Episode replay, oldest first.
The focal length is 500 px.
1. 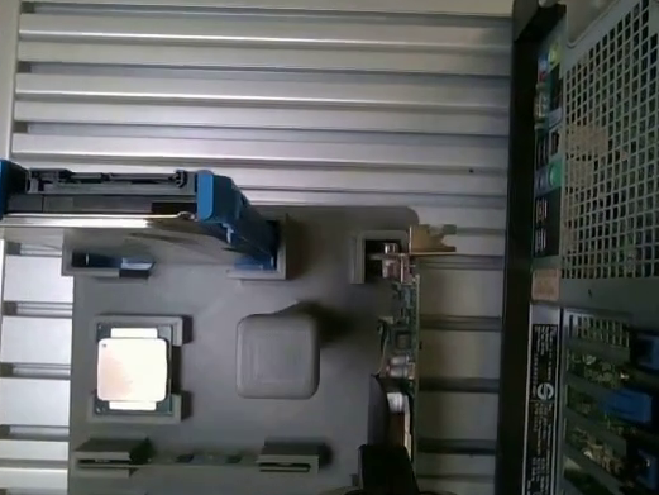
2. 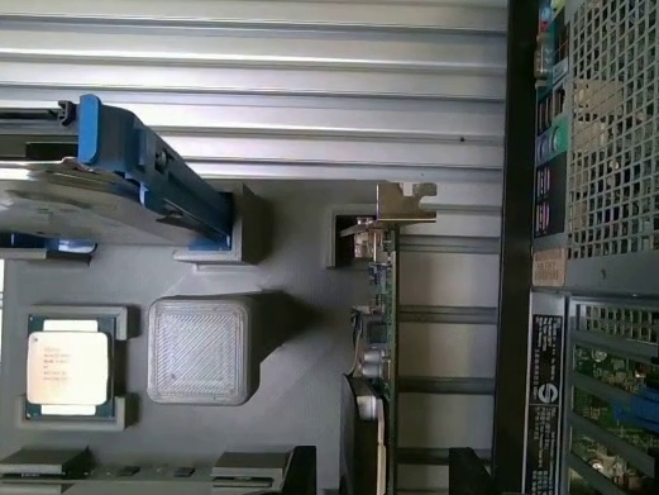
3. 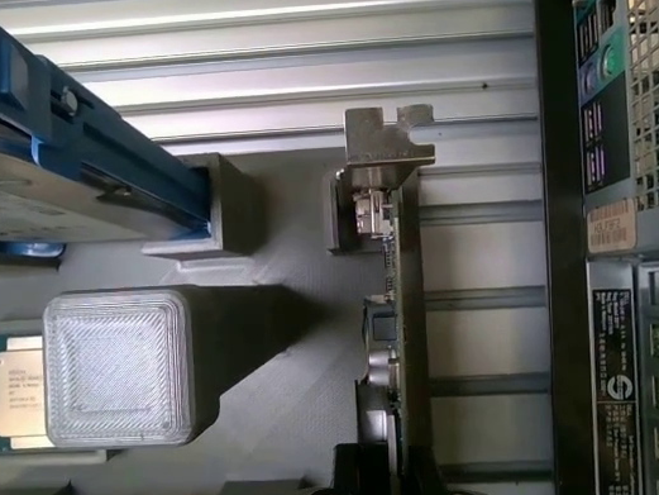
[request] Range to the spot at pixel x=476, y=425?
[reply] 22.3 cm
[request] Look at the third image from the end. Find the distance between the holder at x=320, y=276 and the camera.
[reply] 31.7 cm
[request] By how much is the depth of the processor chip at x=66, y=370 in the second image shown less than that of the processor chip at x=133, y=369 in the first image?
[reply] 4.1 cm
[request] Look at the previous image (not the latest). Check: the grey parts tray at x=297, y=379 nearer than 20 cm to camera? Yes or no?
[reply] No
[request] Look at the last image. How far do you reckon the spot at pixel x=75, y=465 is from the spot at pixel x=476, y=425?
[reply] 18.6 cm
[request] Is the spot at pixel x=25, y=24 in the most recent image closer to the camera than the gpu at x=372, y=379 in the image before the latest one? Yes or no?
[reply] No
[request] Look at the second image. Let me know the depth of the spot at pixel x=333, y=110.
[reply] 28.8 cm
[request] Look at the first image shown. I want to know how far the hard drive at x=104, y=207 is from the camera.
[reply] 16.9 cm
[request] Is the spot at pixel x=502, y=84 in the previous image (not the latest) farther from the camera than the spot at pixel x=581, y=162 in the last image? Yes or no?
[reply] Yes
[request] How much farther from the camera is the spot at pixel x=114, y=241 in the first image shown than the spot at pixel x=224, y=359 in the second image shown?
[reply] 8.1 cm
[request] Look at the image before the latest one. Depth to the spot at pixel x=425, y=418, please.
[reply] 27.3 cm
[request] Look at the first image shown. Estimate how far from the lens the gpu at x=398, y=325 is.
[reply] 25.2 cm
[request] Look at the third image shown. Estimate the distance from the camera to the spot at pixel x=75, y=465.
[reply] 22.8 cm
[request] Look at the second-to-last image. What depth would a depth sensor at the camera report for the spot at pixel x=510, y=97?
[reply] 26.6 cm
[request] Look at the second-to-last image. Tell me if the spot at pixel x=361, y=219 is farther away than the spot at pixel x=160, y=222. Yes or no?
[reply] Yes
